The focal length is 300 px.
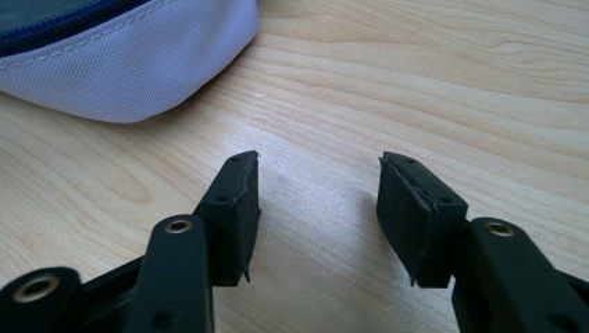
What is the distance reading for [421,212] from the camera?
0.07 metres

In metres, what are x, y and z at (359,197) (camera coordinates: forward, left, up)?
(0.112, -0.024, -0.012)

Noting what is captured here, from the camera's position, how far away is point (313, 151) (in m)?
0.12

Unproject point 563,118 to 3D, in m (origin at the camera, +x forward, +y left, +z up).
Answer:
(0.130, -0.117, 0.021)

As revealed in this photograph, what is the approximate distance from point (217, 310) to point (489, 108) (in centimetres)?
13.6

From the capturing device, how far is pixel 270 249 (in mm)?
103

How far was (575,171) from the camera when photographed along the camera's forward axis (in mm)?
117

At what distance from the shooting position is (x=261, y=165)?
0.12 meters

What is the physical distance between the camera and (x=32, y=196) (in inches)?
4.48

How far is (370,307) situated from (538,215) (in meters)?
0.07

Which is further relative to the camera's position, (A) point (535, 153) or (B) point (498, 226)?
(A) point (535, 153)

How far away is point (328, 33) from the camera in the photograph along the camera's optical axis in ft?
0.52

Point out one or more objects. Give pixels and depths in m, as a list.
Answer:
- pale case wall (139,65): 0.101 m

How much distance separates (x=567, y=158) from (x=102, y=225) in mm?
180

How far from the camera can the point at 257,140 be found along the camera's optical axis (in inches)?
4.92

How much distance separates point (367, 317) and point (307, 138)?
0.07 meters

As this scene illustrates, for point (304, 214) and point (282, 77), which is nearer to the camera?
point (304, 214)
